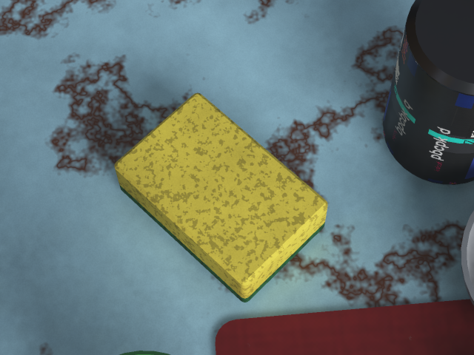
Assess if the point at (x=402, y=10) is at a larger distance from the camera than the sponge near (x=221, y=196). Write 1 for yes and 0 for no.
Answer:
1
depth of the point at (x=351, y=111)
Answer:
Relative to the camera, the point at (x=351, y=111) sits at a depth of 618 millimetres.
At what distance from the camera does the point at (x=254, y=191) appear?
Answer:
From the lens, the point at (x=254, y=191) is about 561 millimetres away.
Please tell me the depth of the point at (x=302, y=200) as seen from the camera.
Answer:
The point at (x=302, y=200) sits 559 millimetres from the camera.
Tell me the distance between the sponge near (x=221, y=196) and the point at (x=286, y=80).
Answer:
The distance from the sponge near (x=221, y=196) to the point at (x=286, y=80) is 105 millimetres.
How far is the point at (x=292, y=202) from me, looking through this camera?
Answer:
The distance from the camera to the point at (x=292, y=202) is 558 millimetres.
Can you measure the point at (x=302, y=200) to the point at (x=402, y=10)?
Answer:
In the real scene, the point at (x=302, y=200) and the point at (x=402, y=10) are separated by 164 millimetres, point to point.
